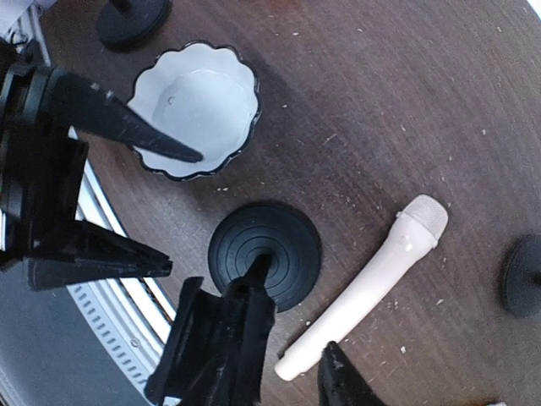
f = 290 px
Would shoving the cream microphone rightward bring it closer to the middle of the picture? no
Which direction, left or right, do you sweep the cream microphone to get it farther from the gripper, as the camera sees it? right
